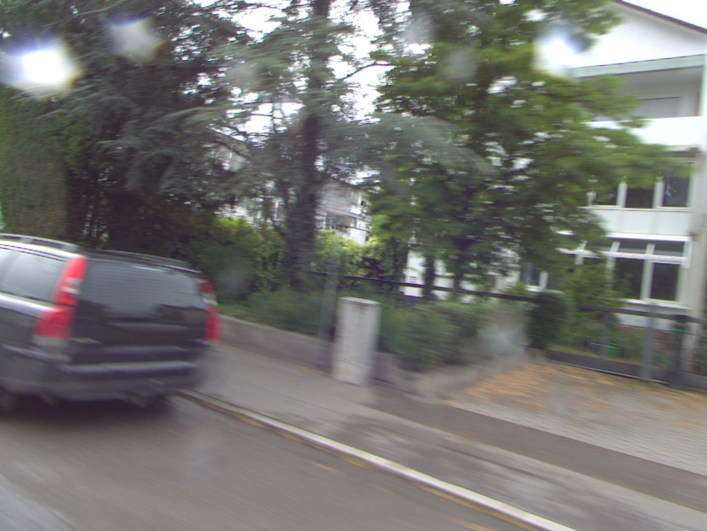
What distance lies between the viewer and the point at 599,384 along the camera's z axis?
9.05m

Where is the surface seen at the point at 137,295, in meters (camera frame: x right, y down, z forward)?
(-2.16, 0.30, 5.22)

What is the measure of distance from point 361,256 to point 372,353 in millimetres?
17808

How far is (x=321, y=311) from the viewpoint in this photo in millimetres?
7459

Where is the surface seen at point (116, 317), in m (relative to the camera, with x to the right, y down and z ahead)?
(-1.93, 0.41, 4.26)

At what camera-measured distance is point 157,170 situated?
11.0m

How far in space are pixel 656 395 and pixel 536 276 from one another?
1031cm

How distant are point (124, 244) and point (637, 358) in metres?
12.7

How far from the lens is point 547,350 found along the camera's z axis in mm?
10758

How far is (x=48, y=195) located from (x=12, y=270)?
8.06m

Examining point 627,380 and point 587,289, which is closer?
point 627,380

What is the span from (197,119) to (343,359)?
3.34 m

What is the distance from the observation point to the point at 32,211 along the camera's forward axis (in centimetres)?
1204

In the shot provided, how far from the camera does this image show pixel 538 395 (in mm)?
7437

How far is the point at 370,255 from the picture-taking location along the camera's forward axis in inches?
968

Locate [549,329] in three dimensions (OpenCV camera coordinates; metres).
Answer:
(4.31, 1.35, 10.68)

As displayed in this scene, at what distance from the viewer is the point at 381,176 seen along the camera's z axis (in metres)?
6.18

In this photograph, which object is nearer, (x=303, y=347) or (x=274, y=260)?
(x=303, y=347)

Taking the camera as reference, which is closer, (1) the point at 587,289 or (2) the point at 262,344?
(2) the point at 262,344

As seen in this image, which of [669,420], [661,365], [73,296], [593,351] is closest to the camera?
[73,296]

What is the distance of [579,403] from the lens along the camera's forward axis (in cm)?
720

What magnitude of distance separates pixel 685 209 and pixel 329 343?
13176 mm

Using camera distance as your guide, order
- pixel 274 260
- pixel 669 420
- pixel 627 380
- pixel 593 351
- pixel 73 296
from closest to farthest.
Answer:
pixel 73 296 < pixel 669 420 < pixel 627 380 < pixel 593 351 < pixel 274 260
